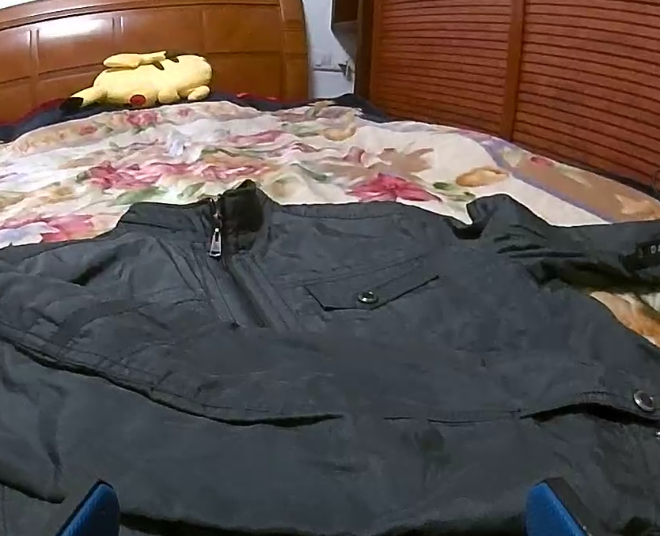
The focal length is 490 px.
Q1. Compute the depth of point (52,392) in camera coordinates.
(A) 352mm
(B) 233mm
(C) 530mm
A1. (B)

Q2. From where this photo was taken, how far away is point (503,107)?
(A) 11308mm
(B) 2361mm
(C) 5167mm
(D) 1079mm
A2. (D)

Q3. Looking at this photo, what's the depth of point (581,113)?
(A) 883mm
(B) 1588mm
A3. (A)

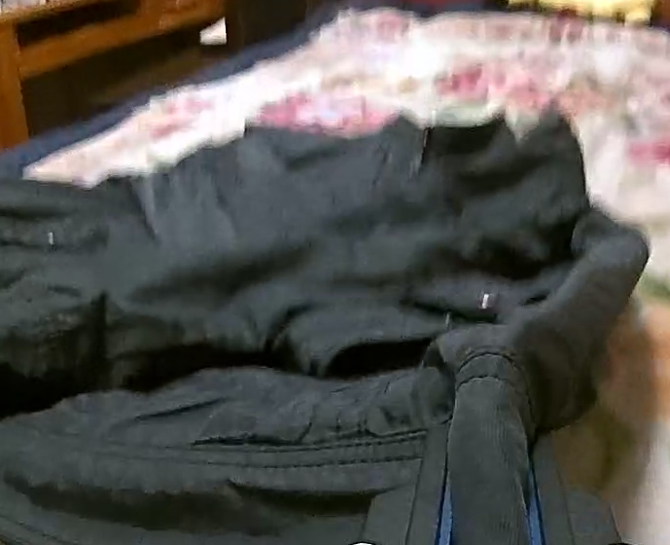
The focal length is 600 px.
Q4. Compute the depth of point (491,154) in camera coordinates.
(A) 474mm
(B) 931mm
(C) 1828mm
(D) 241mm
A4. (A)

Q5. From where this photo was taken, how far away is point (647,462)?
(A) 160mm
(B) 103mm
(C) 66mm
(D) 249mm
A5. (D)

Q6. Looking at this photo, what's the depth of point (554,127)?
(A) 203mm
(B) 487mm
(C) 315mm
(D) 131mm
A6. (B)

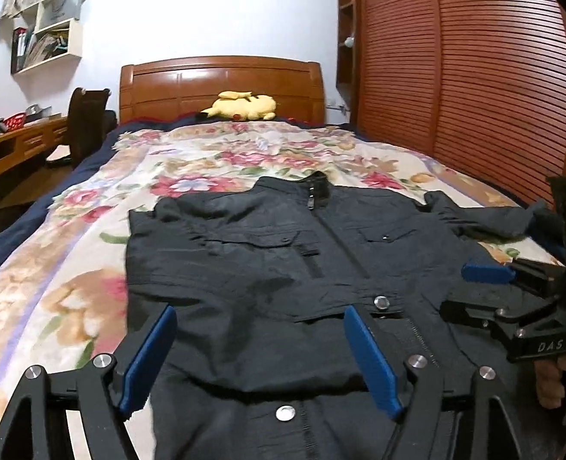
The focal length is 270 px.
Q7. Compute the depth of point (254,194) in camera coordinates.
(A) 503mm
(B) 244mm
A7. (A)

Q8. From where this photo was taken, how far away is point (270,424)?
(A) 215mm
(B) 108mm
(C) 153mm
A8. (C)

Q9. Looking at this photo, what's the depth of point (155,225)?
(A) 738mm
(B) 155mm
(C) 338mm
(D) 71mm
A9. (C)

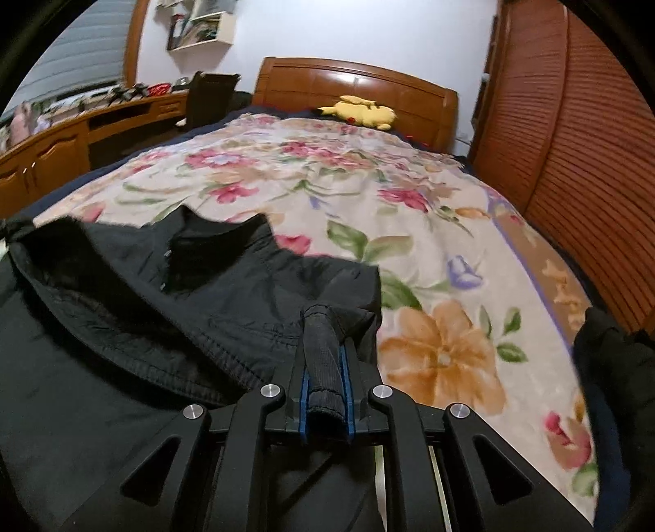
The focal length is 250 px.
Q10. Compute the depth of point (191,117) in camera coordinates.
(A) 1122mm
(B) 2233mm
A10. (A)

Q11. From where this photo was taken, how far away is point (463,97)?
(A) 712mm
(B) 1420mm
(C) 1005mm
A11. (B)

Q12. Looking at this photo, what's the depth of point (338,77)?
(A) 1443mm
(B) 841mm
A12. (A)

